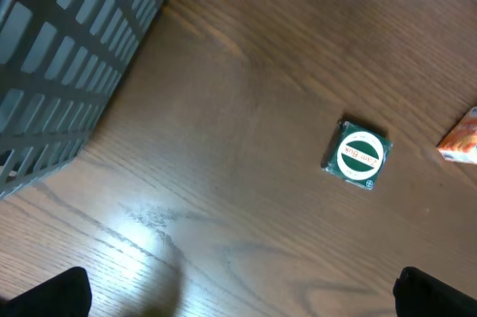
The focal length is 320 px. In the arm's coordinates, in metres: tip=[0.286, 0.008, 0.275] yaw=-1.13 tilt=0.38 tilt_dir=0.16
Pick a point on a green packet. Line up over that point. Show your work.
Green packet: pixel (357, 154)
Where the gripper would land: (212, 181)
Offset right in the picture: about 0.164 m
Offset up in the picture: about 0.034 m
Picture right, in the arm's axes = (cos(yaw), sin(yaw)) = (cos(-1.13), sin(-1.13)) = (0.427, -0.904)
Picture up, in the arm's axes = (-sin(yaw), cos(yaw)) = (0.904, 0.427)
Move = offset right * picture right + offset up * picture up = 0.164 * (0.427, -0.904) + 0.034 * (0.904, 0.427) = (0.101, -0.134) m
Target = tip + move = (0.286, 0.008) + (0.101, -0.134) = (0.387, -0.126) m
Length of the move = sqrt(0.101^2 + (-0.134)^2) = 0.168 m
Already lined up (within 0.02 m)? 0.168 >= 0.02, so no
